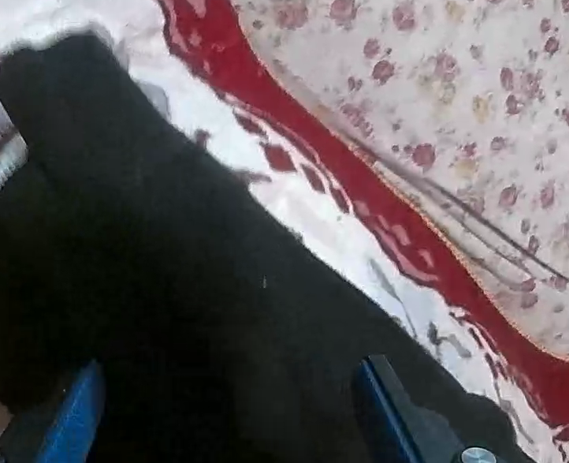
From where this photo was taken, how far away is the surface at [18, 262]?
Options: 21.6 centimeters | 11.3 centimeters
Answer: 11.3 centimeters
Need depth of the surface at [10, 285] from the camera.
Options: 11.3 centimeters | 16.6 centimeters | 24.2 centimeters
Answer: 11.3 centimeters
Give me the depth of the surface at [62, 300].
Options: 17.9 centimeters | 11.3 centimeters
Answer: 11.3 centimeters
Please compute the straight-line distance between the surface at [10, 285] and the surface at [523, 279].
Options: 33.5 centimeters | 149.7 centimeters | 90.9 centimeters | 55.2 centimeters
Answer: 55.2 centimeters
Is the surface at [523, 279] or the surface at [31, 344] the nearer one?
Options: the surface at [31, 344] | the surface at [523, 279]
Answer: the surface at [31, 344]
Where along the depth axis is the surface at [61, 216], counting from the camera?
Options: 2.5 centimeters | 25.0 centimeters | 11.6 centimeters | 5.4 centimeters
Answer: 11.6 centimeters
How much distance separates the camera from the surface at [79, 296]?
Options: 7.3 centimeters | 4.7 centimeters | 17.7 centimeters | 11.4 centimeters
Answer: 11.4 centimeters
